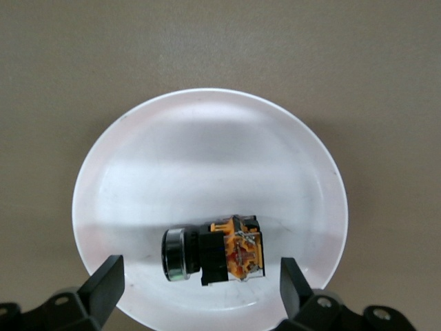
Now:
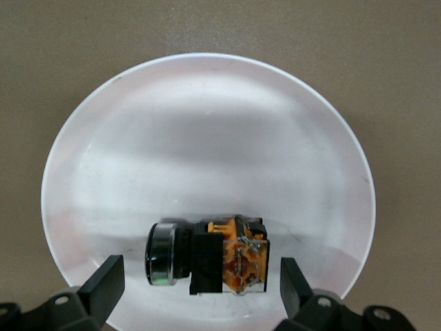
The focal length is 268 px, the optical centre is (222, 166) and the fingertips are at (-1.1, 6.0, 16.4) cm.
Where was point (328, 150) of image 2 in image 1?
[301, 152]
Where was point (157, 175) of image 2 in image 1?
[164, 189]
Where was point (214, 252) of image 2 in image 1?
[218, 247]
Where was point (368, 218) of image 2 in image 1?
[341, 204]
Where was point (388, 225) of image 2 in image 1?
[363, 208]
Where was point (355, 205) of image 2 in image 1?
[329, 195]
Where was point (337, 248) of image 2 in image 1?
[321, 233]
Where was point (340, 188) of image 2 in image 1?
[316, 182]
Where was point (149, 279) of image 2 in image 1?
[167, 276]
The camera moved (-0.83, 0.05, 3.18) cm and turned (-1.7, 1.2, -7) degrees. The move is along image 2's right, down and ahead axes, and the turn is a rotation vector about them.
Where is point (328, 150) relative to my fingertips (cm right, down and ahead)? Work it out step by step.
In image 1: (301, 152)
Lens distortion: small
Without the rotation = (301, 152) rotated by (1.7, -1.2, 7) degrees = (297, 153)
Disparity in x = 297 - 328 = -31 px
Pixels from centre = 297 - 222 = 75 px
Depth = (focal length * move right - pixels from centre * move ahead) / disparity = (268 * (-0.83) - 75 * 3.18) / (-31) = (-222.44 - 238.5) / (-31) = -460.94 / (-31) = 14.9 cm
Right of the camera = (x - centre x) * depth / focal length = (328 - 222) * 14.9 / 268 = 5.9 cm
Down from the camera = (y - centre y) * depth / focal length = (150 - 166) * 14.9 / 268 = -0.9 cm
Offset = (right, down, depth) - fingertips = (5.9, -0.9, 14.9) - (-1.1, 6.0, 16.4) = (7.0, -6.9, -1.5) cm
Between the fingers? no
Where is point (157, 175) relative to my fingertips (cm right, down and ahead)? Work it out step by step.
In image 1: (164, 189)
Lens distortion: small
Without the rotation = (164, 189) rotated by (1.7, -1.2, 7) degrees = (156, 174)
Disparity in x = 156 - 157 = -1 px, too small to triangulate
Depth ~ 15.8 cm
Right of the camera = (x - centre x) * depth / focal length = (157 - 222) * 15.8 / 268 = -3.8 cm
Down from the camera = (y - centre y) * depth / focal length = (175 - 166) * 15.8 / 268 = 0.5 cm
Offset = (right, down, depth) - fingertips = (-3.8, 0.5, 15.8) - (-1.1, 6.0, 16.4) = (-2.7, -5.5, -0.6) cm
Between the fingers? no
